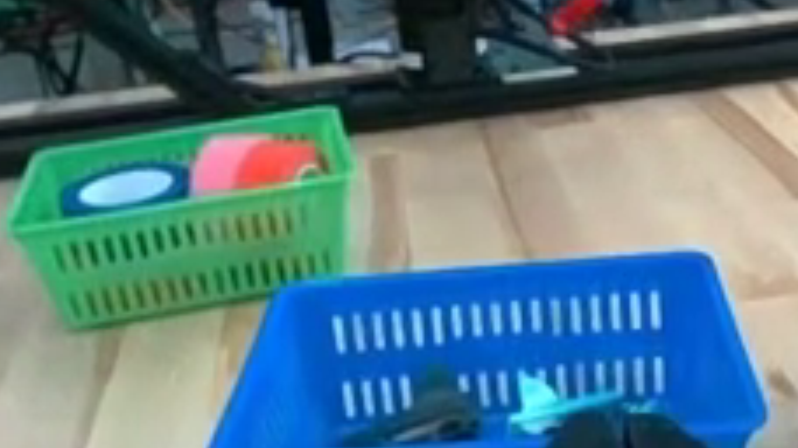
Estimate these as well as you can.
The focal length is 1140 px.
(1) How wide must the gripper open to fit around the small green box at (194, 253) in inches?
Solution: approx. 5.7in
